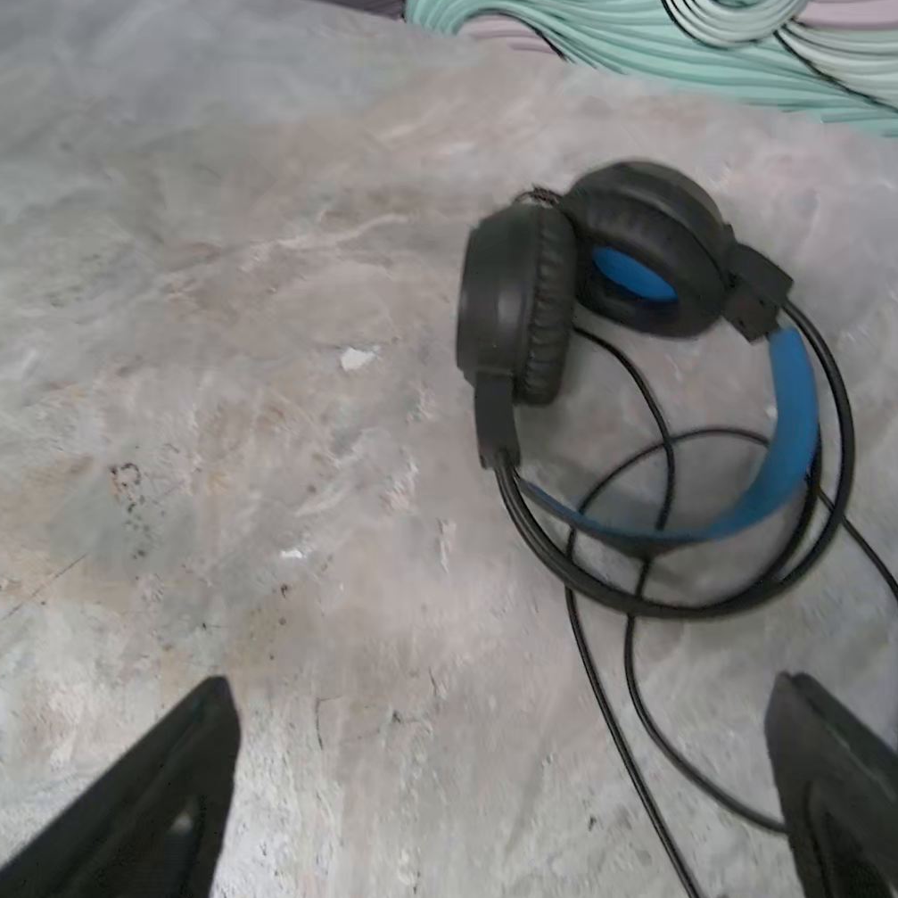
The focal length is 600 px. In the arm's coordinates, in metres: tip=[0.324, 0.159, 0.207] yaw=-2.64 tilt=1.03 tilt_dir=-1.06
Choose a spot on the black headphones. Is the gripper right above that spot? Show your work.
Black headphones: pixel (635, 249)
Spot straight below the gripper: (502, 747)
Gap right in the image ≈ 0.069 m
Gap up in the image ≈ 0.198 m
Image right, in the arm's axes = (cos(yaw), sin(yaw)) = (cos(-2.64), sin(-2.64)) = (-0.877, -0.481)
Image up, in the arm's axes = (-sin(yaw), cos(yaw)) = (0.481, -0.877)
Move = gap right × image right + gap up × image up = 0.069 × (-0.877, -0.481) + 0.198 × (0.481, -0.877) = (0.035, -0.207) m
Target = tip + move = (0.324, 0.159) + (0.035, -0.207) = (0.359, -0.048) m
Distance to move = √(0.035² + (-0.207)²) = 0.210 m
Lined up (within 0.02 m)? 0.210 ≥ 0.02, so no
